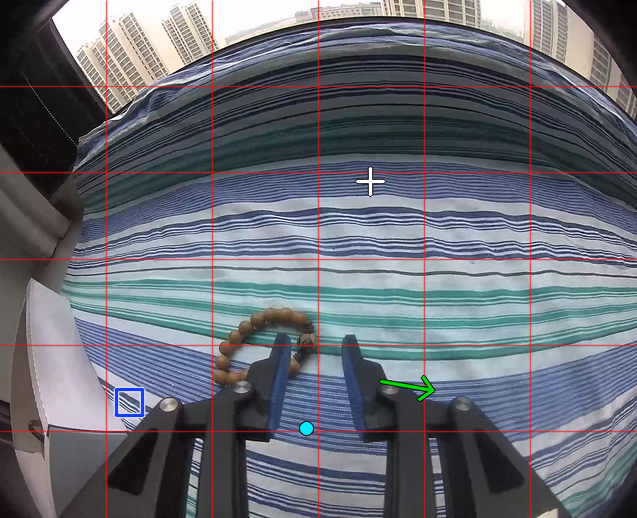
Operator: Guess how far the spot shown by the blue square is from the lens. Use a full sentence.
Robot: The spot shown by the blue square appears at a camera distance of 16.7 cm.
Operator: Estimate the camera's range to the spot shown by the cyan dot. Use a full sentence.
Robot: In camera coordinates, the spot shown by the cyan dot has a depth of 15.0 cm.
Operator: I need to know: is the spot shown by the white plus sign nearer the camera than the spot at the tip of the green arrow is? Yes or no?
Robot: No.
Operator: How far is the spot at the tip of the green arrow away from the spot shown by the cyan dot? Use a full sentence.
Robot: The actual distance between the spot at the tip of the green arrow and the spot shown by the cyan dot is close to 9.1 cm.
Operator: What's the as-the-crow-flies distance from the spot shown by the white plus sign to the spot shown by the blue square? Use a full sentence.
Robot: As the crow flies, the spot shown by the white plus sign to the spot shown by the blue square is 33.4 cm.
